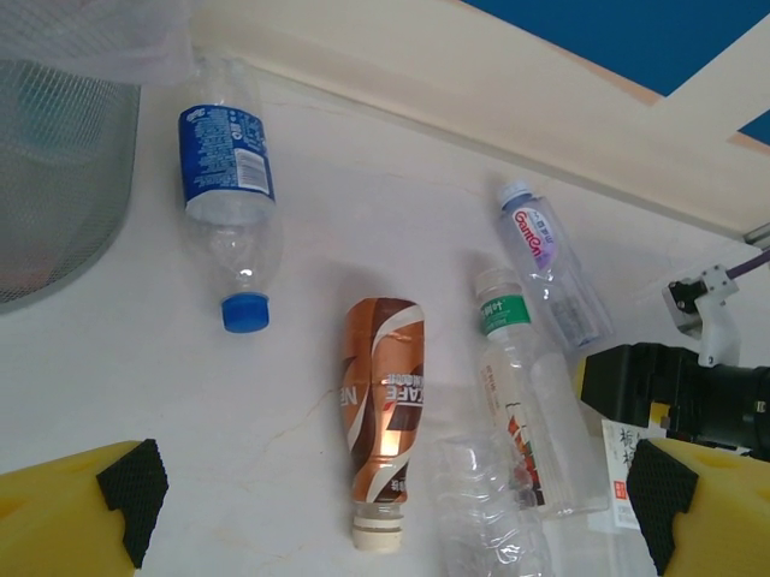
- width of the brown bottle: 4.8 cm.
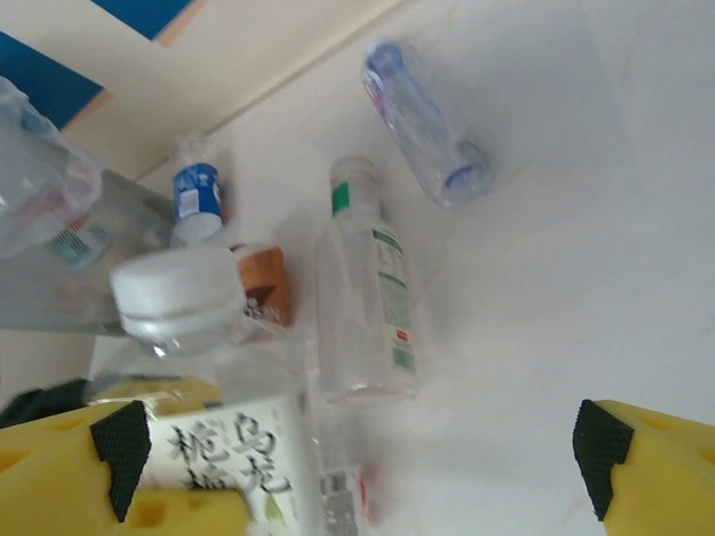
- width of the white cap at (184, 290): 2.7 cm.
